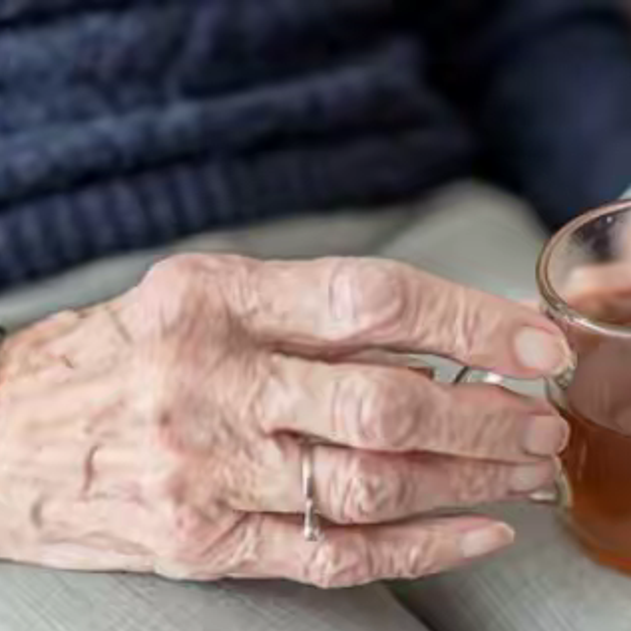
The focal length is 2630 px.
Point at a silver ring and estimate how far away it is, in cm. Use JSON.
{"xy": [309, 500], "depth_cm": 65.8}
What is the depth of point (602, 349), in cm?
66.7
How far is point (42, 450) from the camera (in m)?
0.687
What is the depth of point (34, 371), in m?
0.702
